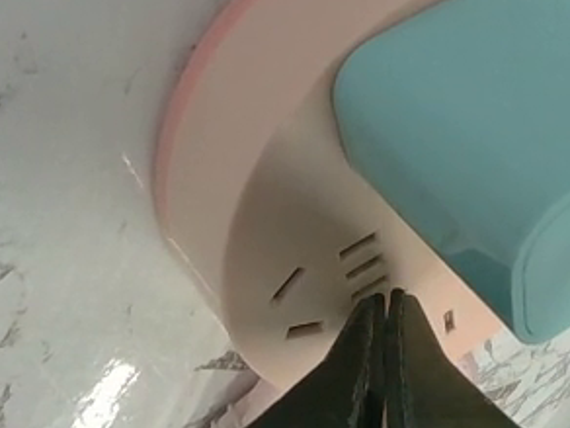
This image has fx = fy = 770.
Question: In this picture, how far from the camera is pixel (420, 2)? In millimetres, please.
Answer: around 113 millimetres

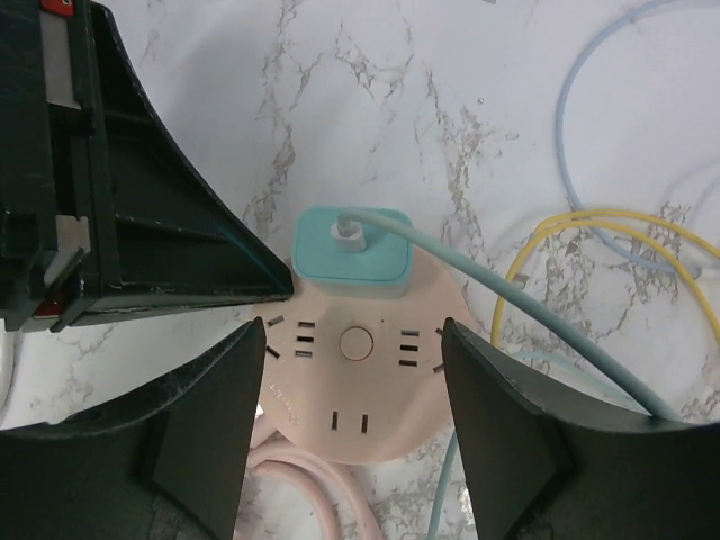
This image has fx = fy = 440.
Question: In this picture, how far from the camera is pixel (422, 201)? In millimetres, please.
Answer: around 227 millimetres

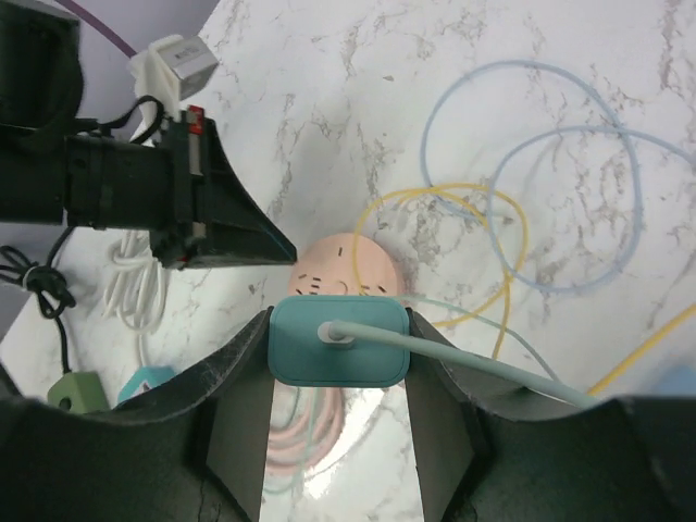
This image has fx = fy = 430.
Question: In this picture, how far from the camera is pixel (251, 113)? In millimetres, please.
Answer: around 482 millimetres

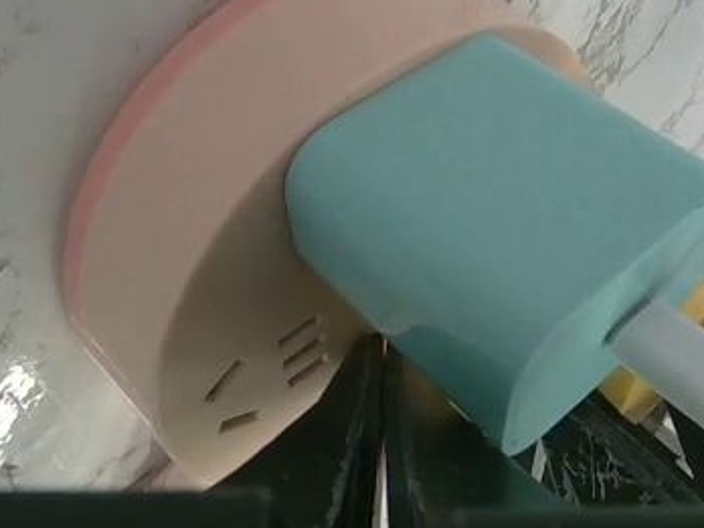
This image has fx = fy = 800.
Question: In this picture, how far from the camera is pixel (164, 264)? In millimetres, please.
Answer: around 113 millimetres

